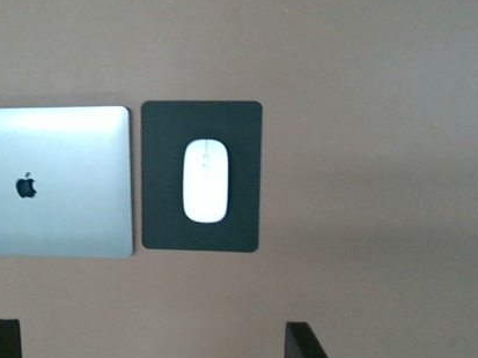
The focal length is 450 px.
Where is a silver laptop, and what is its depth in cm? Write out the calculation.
Position in the image: (31, 181)
Edges: (25, 109), (27, 254)
Apparent size = sqrt((27 - 25)**2 + (254 - 109)**2) = 145 px
Real size ~ 21.0 cm
Distance = focal length * real size / apparent size = 450 * 21.0 / 145 = 65.2 cm
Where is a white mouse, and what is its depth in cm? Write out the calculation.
Position in the image: (206, 156)
Edges: (206, 139), (206, 222)
Apparent size = 222 - 139 = 83 px
Real size ~ 11.3 cm
Distance = focal length * real size / apparent size = 450 * 11.3 / 83 = 61.3 cm
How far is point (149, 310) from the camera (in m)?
0.65
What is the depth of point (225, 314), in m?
0.64
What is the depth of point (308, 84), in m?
0.59
